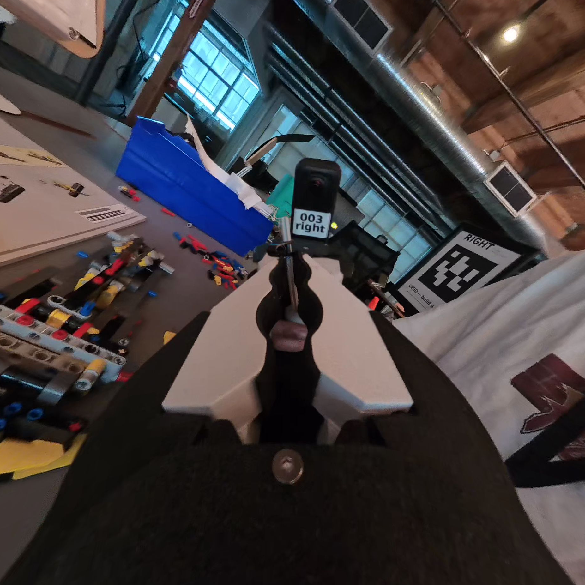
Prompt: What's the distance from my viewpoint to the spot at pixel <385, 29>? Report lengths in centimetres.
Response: 272.6 centimetres

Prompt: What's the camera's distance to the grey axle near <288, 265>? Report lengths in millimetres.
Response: 129 millimetres

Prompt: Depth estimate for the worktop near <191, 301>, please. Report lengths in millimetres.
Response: 296 millimetres

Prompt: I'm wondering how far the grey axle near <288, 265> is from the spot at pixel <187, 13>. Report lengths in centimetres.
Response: 492.3 centimetres

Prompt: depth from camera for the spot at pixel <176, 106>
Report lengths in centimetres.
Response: 437.2 centimetres

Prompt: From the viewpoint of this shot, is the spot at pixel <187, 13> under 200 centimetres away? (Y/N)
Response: N

